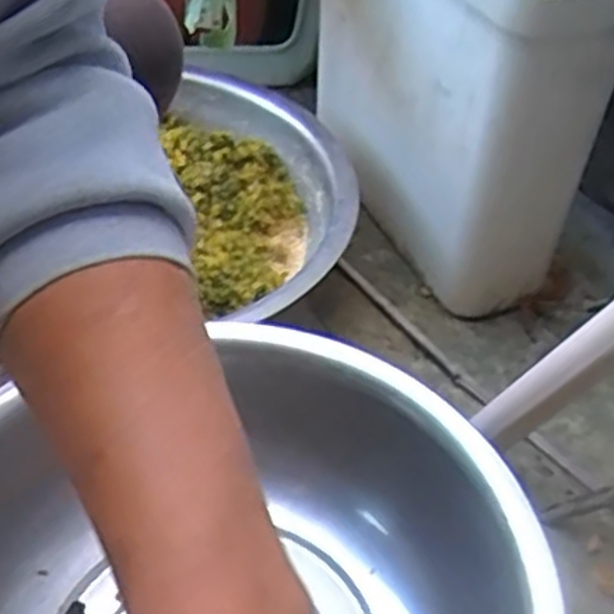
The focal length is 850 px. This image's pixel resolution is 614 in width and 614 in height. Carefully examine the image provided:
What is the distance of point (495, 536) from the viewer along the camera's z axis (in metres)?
0.495

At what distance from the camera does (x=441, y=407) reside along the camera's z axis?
549 mm

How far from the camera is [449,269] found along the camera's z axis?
2.436ft

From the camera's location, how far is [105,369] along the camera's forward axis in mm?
262

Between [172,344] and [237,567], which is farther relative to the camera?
[172,344]

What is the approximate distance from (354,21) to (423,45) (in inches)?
5.29

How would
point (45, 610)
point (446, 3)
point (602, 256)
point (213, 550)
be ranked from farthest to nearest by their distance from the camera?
point (602, 256)
point (446, 3)
point (45, 610)
point (213, 550)

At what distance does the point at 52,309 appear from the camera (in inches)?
10.90

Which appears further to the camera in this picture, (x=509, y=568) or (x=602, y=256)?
(x=602, y=256)

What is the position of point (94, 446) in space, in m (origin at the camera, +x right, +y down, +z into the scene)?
(-0.063, 0.041, 0.256)

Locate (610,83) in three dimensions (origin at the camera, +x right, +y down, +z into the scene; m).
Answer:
(0.232, -0.171, 0.645)

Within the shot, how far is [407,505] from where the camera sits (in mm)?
542

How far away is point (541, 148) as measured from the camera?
26.52 inches

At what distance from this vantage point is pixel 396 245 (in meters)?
0.824

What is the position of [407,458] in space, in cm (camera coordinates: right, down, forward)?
(6.4, 9.6, 54.6)

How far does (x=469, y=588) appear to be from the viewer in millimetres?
498

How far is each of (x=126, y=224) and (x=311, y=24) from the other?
2.344ft

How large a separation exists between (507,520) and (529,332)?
0.302 m

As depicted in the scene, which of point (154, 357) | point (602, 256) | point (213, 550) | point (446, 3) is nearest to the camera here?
point (213, 550)

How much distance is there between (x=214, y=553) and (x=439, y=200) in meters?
0.520

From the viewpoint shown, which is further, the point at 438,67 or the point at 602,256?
the point at 602,256

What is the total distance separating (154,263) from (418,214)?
1.612 ft

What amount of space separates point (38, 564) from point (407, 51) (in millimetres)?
475
